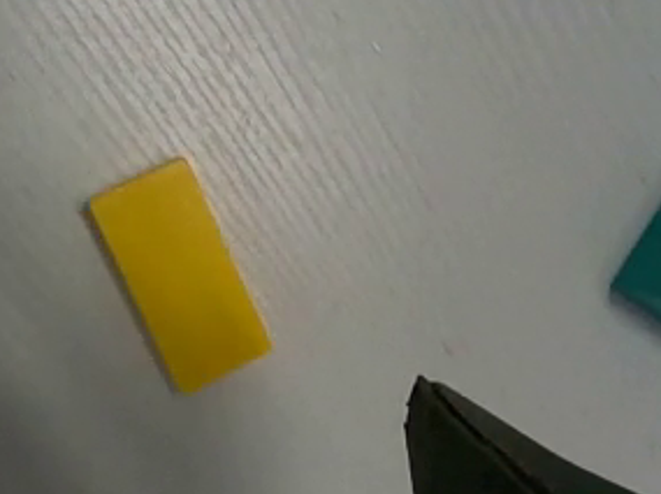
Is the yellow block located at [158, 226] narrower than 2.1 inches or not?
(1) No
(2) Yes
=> (2)
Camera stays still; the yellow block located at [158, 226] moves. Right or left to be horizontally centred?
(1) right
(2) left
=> (1)
